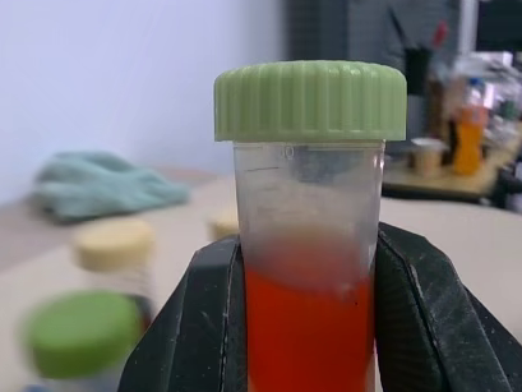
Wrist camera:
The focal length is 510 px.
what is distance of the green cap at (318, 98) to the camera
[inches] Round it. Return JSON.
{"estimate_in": 3}
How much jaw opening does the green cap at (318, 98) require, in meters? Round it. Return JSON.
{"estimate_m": 0.01}
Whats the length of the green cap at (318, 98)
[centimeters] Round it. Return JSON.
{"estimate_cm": 3}
